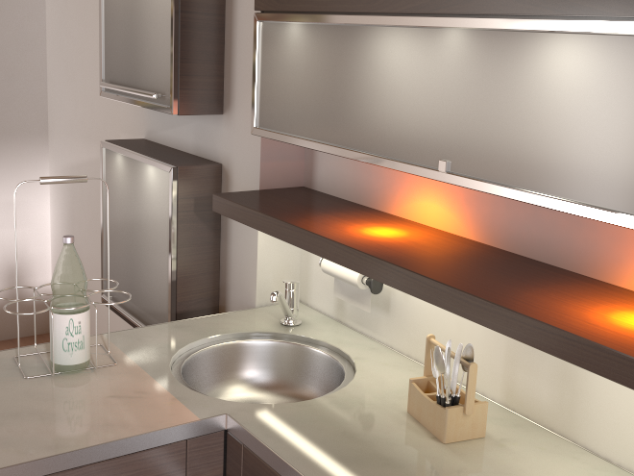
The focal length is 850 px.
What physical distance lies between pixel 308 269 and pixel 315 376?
1.26 feet

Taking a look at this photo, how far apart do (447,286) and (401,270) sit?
0.44ft

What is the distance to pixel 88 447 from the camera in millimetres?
1660

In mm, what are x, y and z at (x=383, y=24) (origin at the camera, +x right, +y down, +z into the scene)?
(130, -416, 1647)

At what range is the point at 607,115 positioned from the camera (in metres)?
1.26

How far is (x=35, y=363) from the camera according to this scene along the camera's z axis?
204 cm

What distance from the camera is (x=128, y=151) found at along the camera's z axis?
278 cm

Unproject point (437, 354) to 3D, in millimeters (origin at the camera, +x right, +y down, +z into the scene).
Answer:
(242, 233, 1719)

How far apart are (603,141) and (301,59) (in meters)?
0.83

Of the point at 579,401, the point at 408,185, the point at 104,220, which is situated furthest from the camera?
the point at 104,220

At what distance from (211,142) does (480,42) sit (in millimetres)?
1339

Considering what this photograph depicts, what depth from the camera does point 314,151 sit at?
8.02ft

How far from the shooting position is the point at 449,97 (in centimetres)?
153

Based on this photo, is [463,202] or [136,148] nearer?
[463,202]

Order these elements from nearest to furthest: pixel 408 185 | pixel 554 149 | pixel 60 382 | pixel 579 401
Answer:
pixel 554 149, pixel 579 401, pixel 60 382, pixel 408 185

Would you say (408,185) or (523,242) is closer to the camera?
(523,242)

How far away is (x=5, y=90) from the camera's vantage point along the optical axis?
432cm

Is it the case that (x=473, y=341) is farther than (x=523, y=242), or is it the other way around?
(x=473, y=341)

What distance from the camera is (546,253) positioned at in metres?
1.78

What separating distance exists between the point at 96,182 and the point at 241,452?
244 centimetres

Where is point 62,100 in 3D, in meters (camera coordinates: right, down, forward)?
(-1.27, -0.69, 4.24)

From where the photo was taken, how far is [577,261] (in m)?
1.71

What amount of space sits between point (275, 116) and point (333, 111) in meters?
0.24
